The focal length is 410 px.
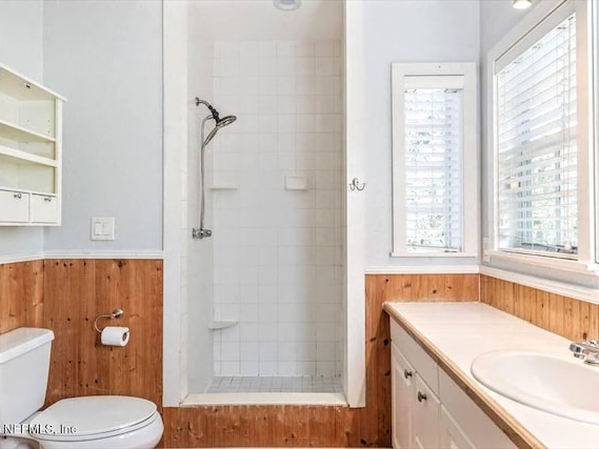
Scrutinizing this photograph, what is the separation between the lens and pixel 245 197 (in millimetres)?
2889

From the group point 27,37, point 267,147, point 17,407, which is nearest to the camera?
point 17,407

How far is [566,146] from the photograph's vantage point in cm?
149

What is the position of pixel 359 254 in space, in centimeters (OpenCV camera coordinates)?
(31, 16, 216)

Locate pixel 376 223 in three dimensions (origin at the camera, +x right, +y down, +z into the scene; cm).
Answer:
(41, -1, 219)

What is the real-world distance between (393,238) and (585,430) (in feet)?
4.61

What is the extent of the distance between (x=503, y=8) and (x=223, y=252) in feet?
7.03

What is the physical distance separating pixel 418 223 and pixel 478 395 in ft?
4.19

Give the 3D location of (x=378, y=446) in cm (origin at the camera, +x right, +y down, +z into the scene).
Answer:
(41, 116, 215)

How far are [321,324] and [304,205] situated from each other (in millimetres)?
845

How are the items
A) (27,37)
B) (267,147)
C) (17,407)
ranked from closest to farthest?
(17,407) → (27,37) → (267,147)

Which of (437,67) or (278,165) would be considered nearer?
(437,67)

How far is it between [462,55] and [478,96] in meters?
0.24

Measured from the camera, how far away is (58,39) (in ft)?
7.17

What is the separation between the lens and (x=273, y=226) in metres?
2.90

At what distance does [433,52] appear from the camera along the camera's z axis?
2.20m

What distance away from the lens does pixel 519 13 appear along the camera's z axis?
1809mm

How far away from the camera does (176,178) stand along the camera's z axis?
2.15 meters

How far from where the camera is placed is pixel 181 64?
2173 millimetres

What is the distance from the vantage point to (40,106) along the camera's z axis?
1990mm

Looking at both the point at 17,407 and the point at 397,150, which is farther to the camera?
the point at 397,150

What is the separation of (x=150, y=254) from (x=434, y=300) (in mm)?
1506

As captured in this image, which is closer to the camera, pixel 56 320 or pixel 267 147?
pixel 56 320
